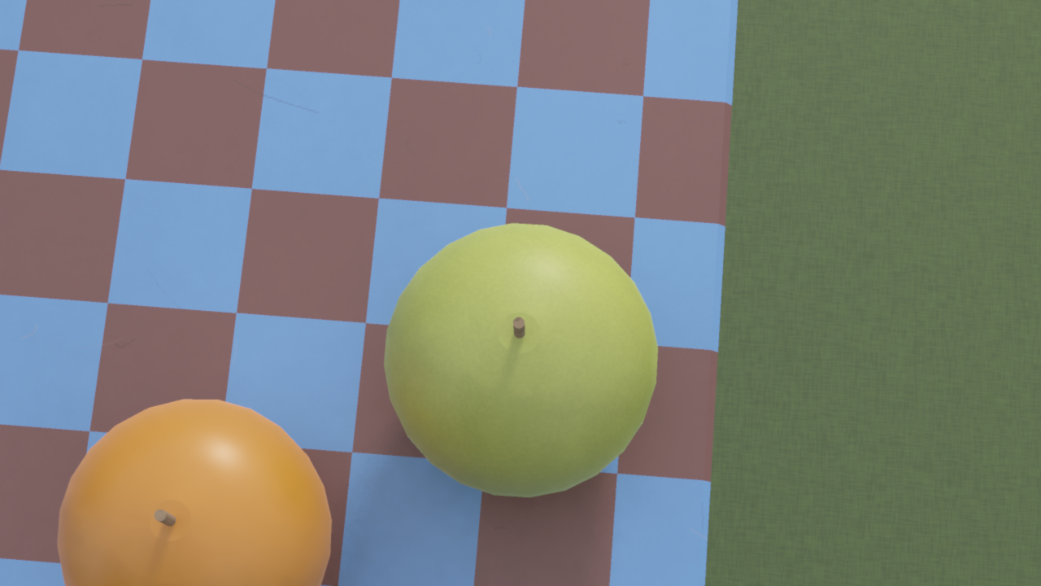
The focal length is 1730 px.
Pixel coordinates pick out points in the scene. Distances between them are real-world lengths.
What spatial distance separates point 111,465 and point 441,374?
0.247 ft

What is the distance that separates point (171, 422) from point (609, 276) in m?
0.104

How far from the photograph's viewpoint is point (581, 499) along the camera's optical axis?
1.417ft

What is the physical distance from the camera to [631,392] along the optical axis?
391 mm

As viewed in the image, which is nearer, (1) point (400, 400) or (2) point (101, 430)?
(1) point (400, 400)

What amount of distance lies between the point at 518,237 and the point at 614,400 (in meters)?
0.043

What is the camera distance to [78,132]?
45.6 centimetres

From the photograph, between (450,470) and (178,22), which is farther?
(178,22)

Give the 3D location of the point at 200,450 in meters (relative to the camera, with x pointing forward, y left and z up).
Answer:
(0.381, 0.070, -0.035)

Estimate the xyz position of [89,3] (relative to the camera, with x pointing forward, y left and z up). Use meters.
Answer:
(0.465, 0.115, 0.078)

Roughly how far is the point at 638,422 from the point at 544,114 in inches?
3.81

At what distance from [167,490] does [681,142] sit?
16.4 centimetres

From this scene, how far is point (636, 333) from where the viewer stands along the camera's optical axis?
392mm

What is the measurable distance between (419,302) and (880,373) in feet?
3.213

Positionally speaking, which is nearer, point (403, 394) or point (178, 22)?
point (403, 394)

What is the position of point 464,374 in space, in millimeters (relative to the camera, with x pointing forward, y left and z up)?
(382, 12, -18)

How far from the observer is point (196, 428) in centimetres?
38.6

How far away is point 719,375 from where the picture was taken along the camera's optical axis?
1.325 m

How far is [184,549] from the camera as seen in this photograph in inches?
14.70

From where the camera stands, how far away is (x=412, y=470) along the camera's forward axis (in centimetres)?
43.4

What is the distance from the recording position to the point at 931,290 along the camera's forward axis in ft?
4.393
